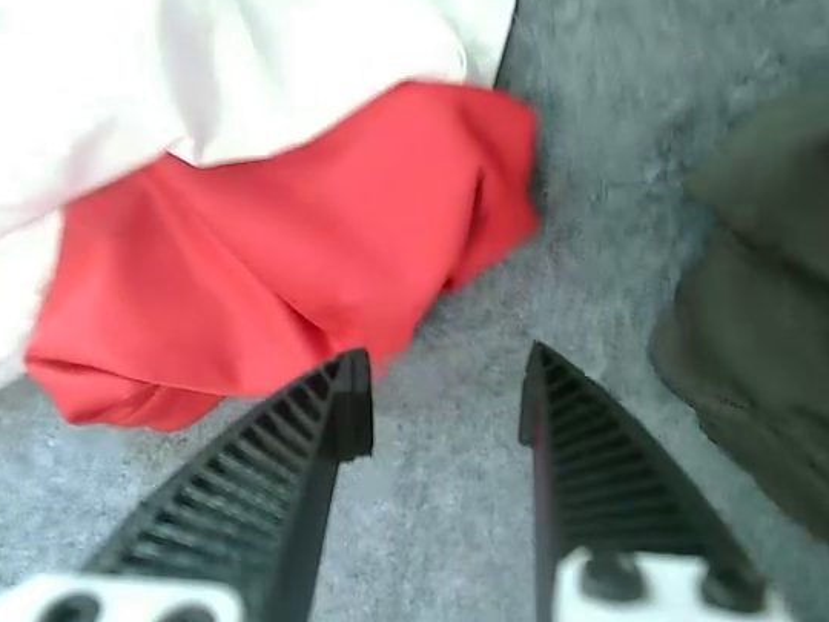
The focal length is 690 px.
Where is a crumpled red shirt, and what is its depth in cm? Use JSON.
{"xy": [290, 254], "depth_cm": 22.9}
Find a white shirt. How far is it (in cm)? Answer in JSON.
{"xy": [152, 39], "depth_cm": 20.1}
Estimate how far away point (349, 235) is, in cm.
22.6
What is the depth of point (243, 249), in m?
0.233
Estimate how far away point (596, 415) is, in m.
0.110
